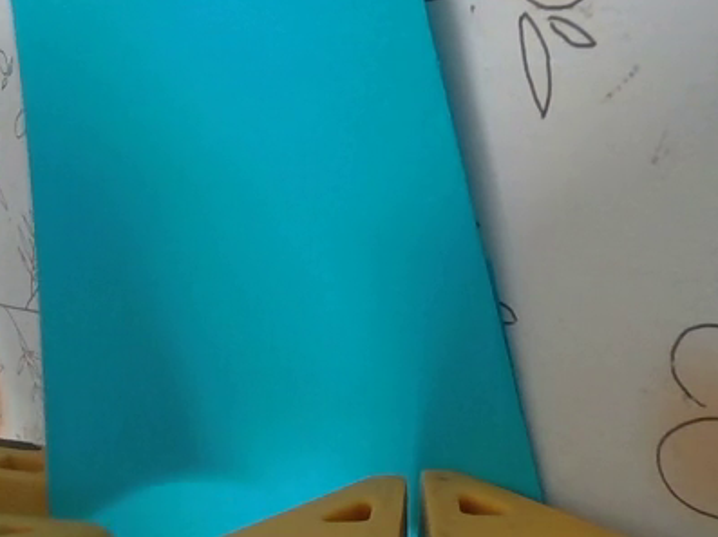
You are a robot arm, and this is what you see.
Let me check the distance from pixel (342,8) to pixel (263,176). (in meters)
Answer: 0.027 m
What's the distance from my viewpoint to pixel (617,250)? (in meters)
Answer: 0.069 m
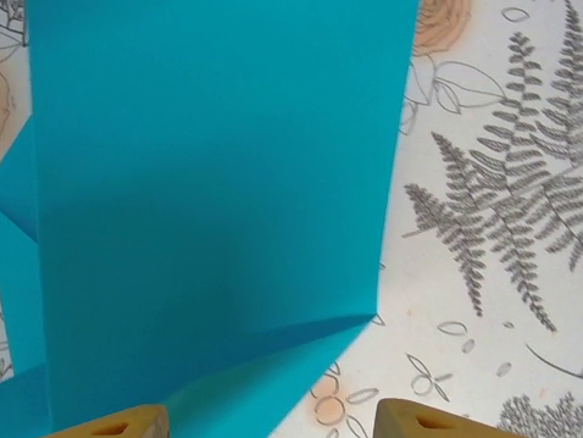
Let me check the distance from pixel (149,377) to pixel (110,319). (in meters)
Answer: 0.020 m
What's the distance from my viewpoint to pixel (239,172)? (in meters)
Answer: 0.137 m
